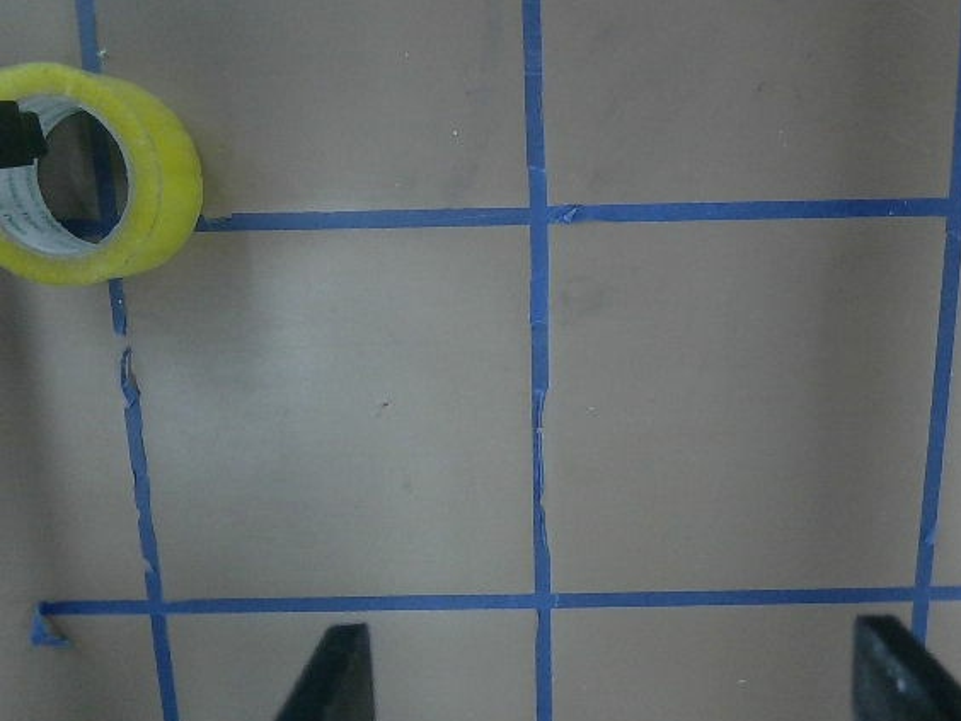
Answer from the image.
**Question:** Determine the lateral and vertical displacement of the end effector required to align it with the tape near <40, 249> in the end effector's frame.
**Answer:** left 28.0 cm, up 8.2 cm

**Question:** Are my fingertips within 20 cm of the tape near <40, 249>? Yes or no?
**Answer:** no

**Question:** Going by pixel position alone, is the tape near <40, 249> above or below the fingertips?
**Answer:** above

